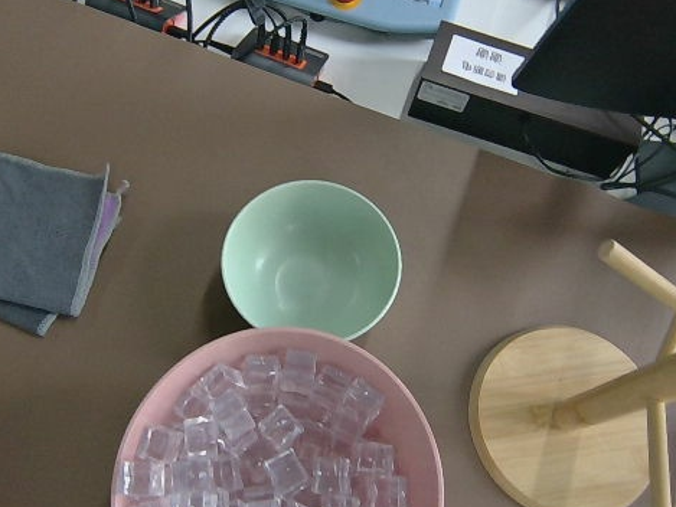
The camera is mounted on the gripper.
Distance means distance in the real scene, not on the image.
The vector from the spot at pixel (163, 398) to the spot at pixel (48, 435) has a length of 0.127 meters.
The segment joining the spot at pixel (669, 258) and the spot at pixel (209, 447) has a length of 0.425 meters.
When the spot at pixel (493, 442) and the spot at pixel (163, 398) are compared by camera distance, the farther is the spot at pixel (493, 442).
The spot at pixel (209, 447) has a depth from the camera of 0.432 meters.
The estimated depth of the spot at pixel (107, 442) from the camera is 0.482 meters.
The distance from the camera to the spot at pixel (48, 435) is 0.479 meters.
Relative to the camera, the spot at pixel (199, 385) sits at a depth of 0.437 meters.
